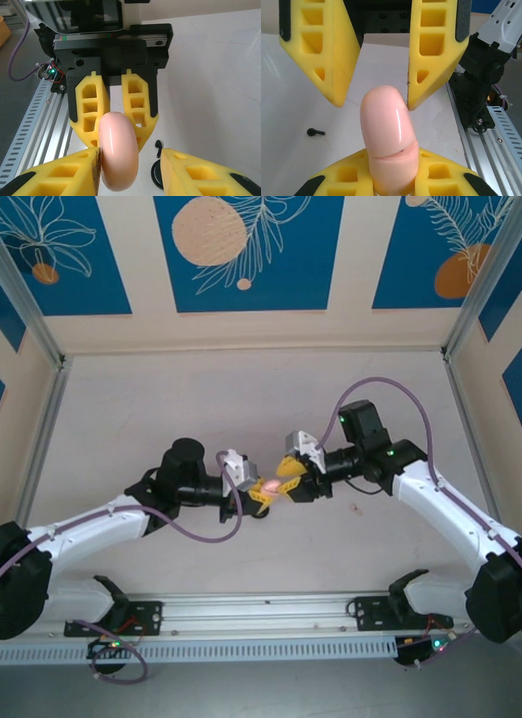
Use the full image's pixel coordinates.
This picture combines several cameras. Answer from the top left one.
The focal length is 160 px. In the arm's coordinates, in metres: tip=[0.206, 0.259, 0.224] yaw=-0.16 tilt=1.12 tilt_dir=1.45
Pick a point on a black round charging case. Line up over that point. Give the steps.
Black round charging case: pixel (156, 175)
Where the gripper would land: (131, 155)
Offset right in the picture ≈ 0.025 m
Offset up in the picture ≈ 0.030 m (as if seen from straight overhead; perspective puts the point's pixel below the landing spot)
Picture right, in the arm's axes = (cos(yaw), sin(yaw)) = (cos(-0.16), sin(-0.16)) = (0.987, -0.159)
Picture up, in the arm's axes = (-sin(yaw), cos(yaw)) = (0.159, 0.987)
Move = offset right × picture right + offset up × picture up = 0.025 × (0.987, -0.159) + 0.030 × (0.159, 0.987) = (0.029, 0.026) m
Goal = tip + move = (0.206, 0.259) + (0.029, 0.026) = (0.235, 0.285) m
Length of the move = √(0.029² + 0.026²) = 0.039 m
Lined up to begin with (within 0.02 m)? 0.039 ≥ 0.02, so no
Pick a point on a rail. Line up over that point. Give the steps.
Rail: pixel (37, 135)
Where the gripper would land: (131, 155)
Offset right in the picture ≈ -0.231 m
Offset up in the picture ≈ 0.120 m
Picture right, in the arm's axes = (cos(yaw), sin(yaw)) = (cos(-0.16), sin(-0.16)) = (0.987, -0.159)
Picture up, in the arm's axes = (-sin(yaw), cos(yaw)) = (0.159, 0.987)
Move = offset right × picture right + offset up × picture up = -0.231 × (0.987, -0.159) + 0.120 × (0.159, 0.987) = (-0.209, 0.155) m
Goal = tip + move = (0.206, 0.259) + (-0.209, 0.155) = (-0.003, 0.414) m
Length of the move = √((-0.209)² + 0.155²) = 0.260 m
Lined up to begin with (within 0.02 m)? 0.260 ≥ 0.02, so no
